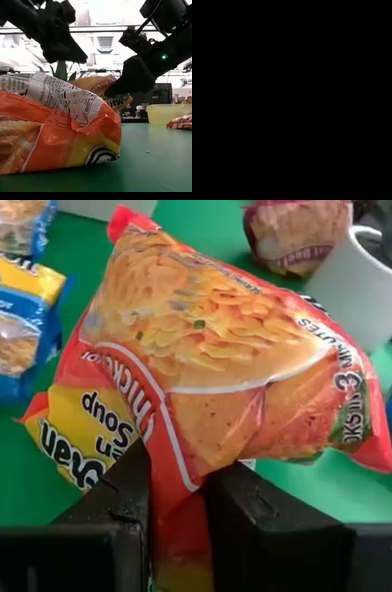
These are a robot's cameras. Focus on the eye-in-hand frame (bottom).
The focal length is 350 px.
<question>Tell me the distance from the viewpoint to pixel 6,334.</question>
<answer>Roughly 17.4 cm.</answer>
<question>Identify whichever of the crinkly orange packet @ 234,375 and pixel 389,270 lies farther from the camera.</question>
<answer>Pixel 389,270.</answer>
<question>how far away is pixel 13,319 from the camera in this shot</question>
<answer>Roughly 18.1 cm.</answer>
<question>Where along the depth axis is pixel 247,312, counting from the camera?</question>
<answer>Roughly 9.1 cm.</answer>
